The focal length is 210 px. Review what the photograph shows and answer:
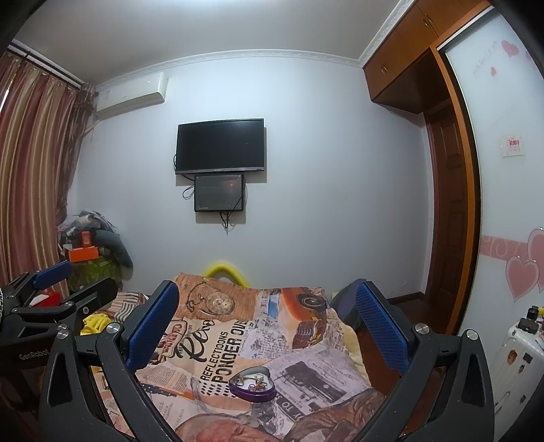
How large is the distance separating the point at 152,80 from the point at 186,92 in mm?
393

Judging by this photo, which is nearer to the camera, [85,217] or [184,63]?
[85,217]

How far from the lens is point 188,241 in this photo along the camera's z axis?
66.07 inches

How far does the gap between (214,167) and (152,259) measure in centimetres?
98.5

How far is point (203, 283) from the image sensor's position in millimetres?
933

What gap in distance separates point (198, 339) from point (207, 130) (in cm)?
152.7

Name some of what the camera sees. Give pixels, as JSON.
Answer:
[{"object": "white suitcase", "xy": [520, 343]}]

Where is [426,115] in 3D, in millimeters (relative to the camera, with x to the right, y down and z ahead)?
(1709, -1154, 1495)

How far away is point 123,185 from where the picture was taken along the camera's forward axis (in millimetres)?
1630

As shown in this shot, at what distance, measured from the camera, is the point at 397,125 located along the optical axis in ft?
5.39

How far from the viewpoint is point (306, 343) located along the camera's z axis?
0.58 m

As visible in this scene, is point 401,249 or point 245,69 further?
point 401,249

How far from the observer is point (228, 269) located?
166.5 centimetres

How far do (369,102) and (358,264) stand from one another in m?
1.57

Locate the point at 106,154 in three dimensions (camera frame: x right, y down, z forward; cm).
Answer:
(-161.3, -72.3, 160.5)

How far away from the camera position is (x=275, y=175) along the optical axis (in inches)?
65.19

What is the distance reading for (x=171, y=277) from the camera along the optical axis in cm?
169.3
